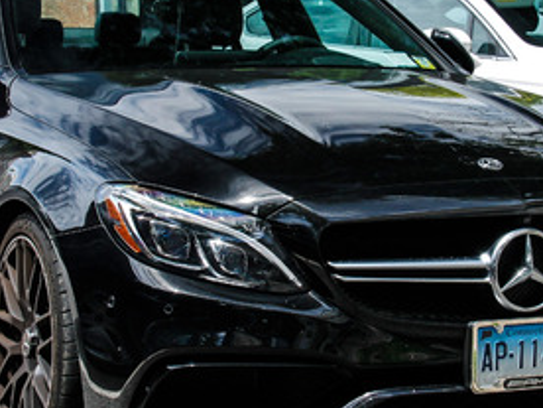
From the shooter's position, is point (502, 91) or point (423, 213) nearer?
point (423, 213)

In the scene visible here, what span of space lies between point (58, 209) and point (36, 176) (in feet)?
0.73

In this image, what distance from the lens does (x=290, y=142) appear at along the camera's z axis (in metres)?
4.14

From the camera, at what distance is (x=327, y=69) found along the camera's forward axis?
16.9ft

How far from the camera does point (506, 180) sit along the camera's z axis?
13.3ft

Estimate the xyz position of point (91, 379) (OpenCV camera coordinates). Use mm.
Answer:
(-455, 442, 3927)

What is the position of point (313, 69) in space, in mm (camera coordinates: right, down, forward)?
(140, -442, 5112)

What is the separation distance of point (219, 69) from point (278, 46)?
41cm

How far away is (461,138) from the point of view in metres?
4.31

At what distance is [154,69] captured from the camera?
4940mm

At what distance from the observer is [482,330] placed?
151 inches

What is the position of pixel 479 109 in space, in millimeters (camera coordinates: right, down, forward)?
(632, -287, 4707)

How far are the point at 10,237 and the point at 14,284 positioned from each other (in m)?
0.13

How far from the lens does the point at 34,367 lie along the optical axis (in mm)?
4300

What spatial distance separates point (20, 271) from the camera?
4.33m

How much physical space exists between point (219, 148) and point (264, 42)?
4.38 ft

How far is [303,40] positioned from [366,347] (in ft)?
6.21

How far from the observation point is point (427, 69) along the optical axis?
5543mm

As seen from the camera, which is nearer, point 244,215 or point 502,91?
point 244,215

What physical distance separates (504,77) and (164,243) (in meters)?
5.03
